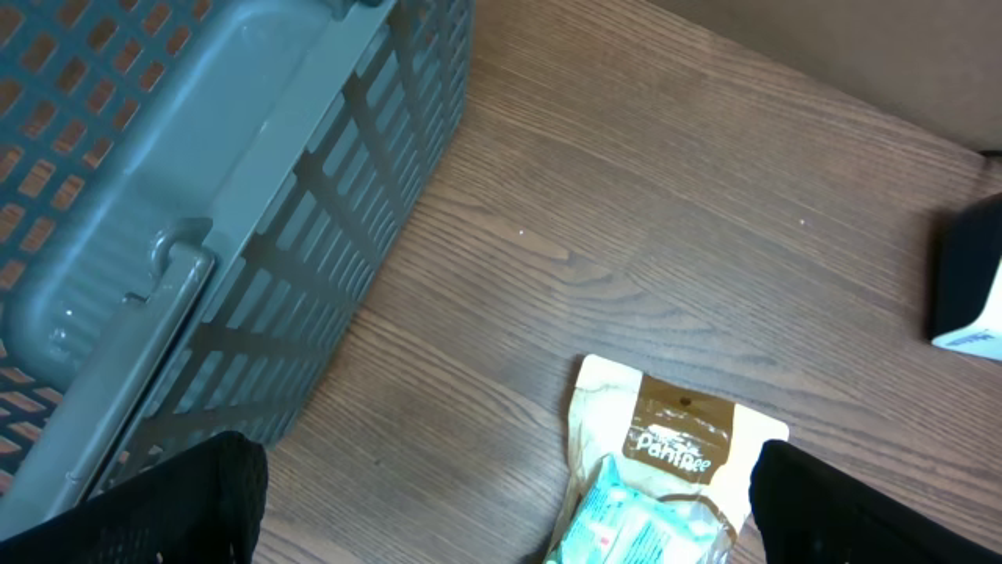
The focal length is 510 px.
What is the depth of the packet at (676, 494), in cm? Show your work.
Actual span ≈ 12.5 cm
Edges: (568, 458), (745, 517)
Apparent span = √((745 - 568)² + (517 - 458)²) = 187 px
Depth = focal length × actual span / apparent span = 510 × 12.5 / 187 = 34.1 cm
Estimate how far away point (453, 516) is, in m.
0.380
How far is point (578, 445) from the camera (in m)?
0.370
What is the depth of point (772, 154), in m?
0.444
